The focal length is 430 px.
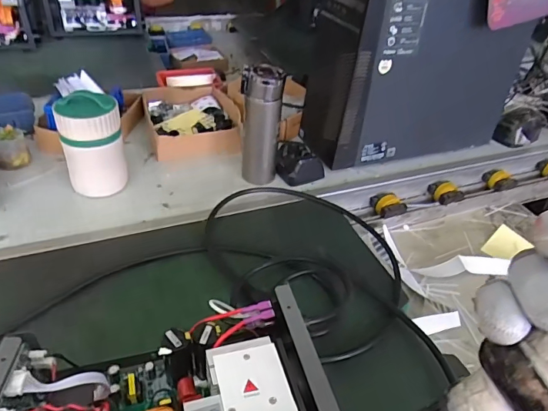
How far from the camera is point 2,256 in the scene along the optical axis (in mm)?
614

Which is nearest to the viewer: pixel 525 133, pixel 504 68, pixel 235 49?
pixel 504 68

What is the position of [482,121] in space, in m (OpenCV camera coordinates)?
(0.466, -0.186, 0.954)

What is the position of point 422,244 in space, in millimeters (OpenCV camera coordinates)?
(290, 76, 837)

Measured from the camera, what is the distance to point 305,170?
810mm

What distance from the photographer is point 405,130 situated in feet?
3.442

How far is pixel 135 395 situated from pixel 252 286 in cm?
21.9

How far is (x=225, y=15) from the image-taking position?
174.6 cm

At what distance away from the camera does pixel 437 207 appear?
2.912 feet

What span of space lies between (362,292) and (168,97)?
660 millimetres

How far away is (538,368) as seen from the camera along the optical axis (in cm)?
15.0

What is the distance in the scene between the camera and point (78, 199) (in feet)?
2.420

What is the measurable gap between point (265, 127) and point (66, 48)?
874 mm

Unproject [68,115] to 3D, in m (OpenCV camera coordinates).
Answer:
(-0.318, -0.139, 0.669)

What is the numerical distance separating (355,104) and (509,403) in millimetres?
676

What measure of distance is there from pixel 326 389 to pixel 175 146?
62.6 cm

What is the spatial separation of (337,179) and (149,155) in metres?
0.375

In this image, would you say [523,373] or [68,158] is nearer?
[523,373]

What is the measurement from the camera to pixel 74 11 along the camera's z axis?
4.433 ft

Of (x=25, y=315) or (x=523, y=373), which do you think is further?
(x=25, y=315)

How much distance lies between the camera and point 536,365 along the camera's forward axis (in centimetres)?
15.1

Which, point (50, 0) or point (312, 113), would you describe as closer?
point (312, 113)

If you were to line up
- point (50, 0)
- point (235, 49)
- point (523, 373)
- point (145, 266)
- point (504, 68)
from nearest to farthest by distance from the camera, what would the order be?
point (523, 373) < point (145, 266) < point (504, 68) < point (50, 0) < point (235, 49)
